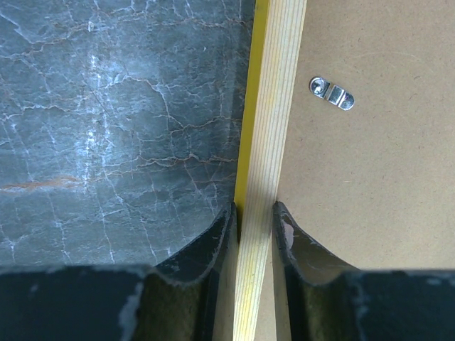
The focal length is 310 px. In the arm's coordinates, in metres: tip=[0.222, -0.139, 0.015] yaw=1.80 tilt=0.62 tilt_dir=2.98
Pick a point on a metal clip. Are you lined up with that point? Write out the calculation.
Metal clip: pixel (325, 90)
Spot straight below the gripper: (254, 209)
Offset right in the image ~ 0.036 m
Offset up in the image ~ 0.055 m
Image right, in the arm's axes = (cos(yaw), sin(yaw)) = (cos(1.80), sin(1.80)) = (-0.227, 0.974)
Image up, in the arm's axes = (-sin(yaw), cos(yaw)) = (-0.974, -0.227)
Move = offset right * image right + offset up * image up = 0.036 * (-0.227, 0.974) + 0.055 * (-0.974, -0.227) = (-0.062, 0.023) m
Goal = tip + move = (0.222, -0.139) + (-0.062, 0.023) = (0.160, -0.116) m
Distance to move = sqrt((-0.062)**2 + 0.023**2) = 0.066 m
Lined up (within 0.02 m)? 0.066 >= 0.02, so no
